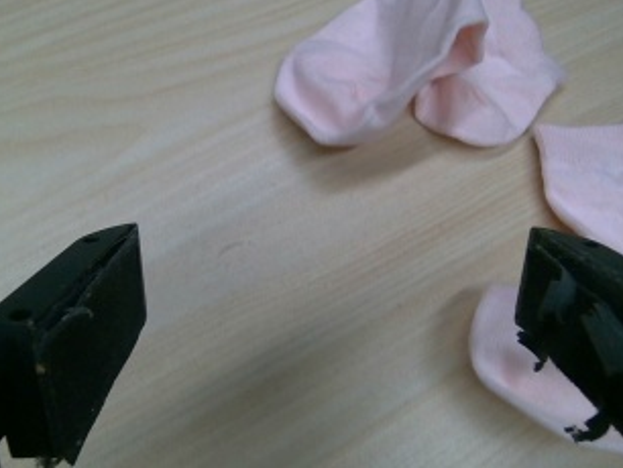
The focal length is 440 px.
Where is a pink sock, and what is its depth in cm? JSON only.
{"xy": [404, 41], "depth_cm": 19.2}
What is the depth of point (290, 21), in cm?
19.8
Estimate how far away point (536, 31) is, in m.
0.201
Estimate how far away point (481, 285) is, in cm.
16.1
